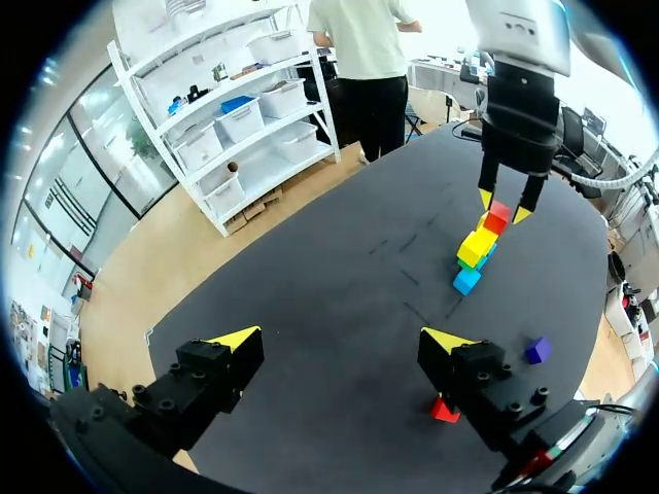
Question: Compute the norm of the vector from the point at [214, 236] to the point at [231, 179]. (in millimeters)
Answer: 520

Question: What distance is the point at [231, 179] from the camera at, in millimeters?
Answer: 1247

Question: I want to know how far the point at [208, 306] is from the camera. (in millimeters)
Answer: 354

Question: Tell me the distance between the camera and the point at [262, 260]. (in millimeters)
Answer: 392

